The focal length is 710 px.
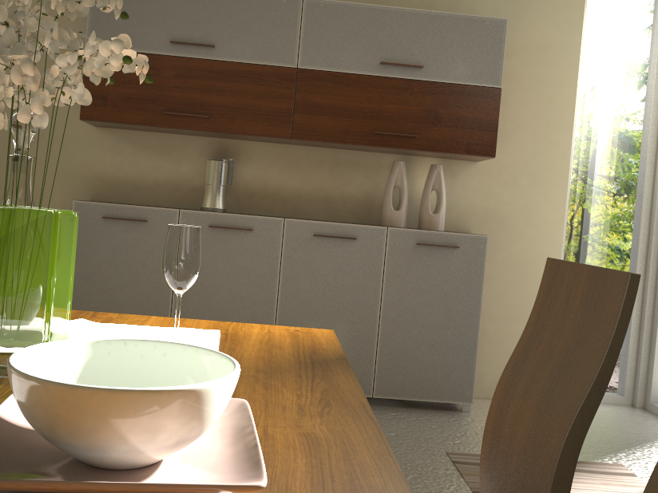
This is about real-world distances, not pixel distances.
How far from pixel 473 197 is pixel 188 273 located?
327 cm

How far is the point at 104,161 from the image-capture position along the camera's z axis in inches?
164

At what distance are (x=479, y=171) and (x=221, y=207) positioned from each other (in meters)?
1.59

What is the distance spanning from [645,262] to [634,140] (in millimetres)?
787

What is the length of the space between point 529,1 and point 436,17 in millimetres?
767

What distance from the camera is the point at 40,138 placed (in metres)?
4.13

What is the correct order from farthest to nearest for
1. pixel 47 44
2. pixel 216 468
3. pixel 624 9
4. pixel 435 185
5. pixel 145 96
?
1. pixel 624 9
2. pixel 435 185
3. pixel 145 96
4. pixel 47 44
5. pixel 216 468

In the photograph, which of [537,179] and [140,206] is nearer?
[140,206]

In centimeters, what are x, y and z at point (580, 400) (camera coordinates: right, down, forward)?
(41, 25, 118)

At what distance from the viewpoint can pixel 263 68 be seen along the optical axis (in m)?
3.87

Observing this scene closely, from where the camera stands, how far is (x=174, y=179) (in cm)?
420

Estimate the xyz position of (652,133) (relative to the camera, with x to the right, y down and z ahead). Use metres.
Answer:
(2.05, -0.72, 4.52)

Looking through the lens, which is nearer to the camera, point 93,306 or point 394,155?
point 93,306

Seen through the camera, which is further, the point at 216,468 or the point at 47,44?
the point at 47,44

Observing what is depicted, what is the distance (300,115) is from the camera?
390 cm

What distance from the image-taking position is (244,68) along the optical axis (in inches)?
152

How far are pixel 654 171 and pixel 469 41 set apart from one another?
1.56 m

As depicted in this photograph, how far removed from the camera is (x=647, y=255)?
4557 mm

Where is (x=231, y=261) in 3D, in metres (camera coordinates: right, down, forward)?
(-0.54, 0.08, 3.92)

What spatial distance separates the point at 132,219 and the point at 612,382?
3.16 metres

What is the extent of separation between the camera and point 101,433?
636mm

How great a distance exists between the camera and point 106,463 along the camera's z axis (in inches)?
26.8

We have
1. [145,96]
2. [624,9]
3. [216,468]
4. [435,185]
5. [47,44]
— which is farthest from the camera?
[624,9]
